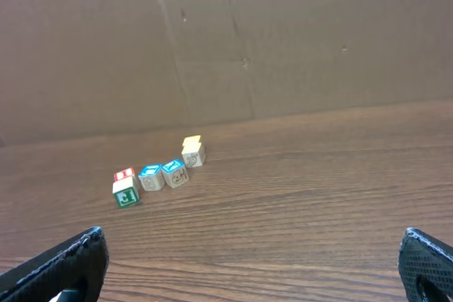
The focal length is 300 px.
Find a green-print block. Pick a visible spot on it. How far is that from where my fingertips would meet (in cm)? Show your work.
Where the fingertips would meet: at (250, 244), depth ≈ 9.5 cm
Green-print block: at (126, 196), depth ≈ 45.1 cm
Forward = object depth - fingertip depth = 45.1 - 9.5 = 35.6 cm
Right of the fingertips ≈ -18.6 cm
Down from the fingertips ≈ 6.0 cm
Distance = sqrt(forward^2 + right^2 + down^2) = sqrt(35.6^2 + (-18.6)^2 + 6.0^2) = 40.6 cm
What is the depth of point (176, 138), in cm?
65.2
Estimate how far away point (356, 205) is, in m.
0.360
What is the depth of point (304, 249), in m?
0.319
